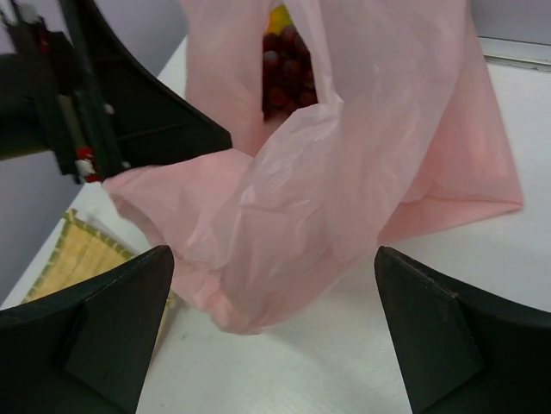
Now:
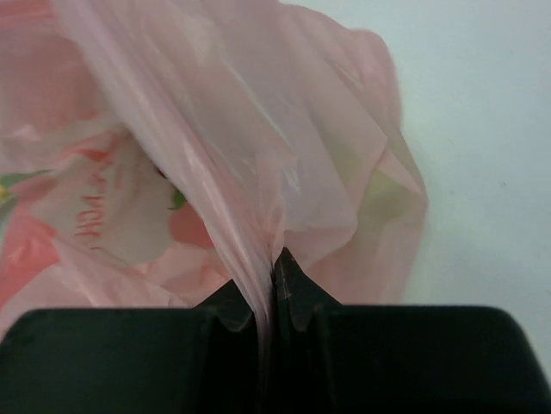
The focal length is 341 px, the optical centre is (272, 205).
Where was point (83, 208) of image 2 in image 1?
out of view
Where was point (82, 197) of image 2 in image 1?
out of view
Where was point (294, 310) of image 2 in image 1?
on the gripper
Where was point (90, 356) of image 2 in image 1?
on the gripper
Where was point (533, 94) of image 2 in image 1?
out of view
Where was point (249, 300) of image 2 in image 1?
on the gripper
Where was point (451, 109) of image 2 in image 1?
out of view
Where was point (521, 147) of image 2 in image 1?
out of view
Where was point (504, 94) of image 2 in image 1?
out of view
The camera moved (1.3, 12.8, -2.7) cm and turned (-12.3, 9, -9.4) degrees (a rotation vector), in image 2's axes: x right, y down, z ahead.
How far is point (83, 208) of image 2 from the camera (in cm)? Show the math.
Same point in image 1: out of view, so can't triangulate
Depth by eye ≈ 23.7 cm
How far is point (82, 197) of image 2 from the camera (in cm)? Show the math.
Same point in image 1: out of view, so can't triangulate
Depth by eye ≈ 23.8 cm
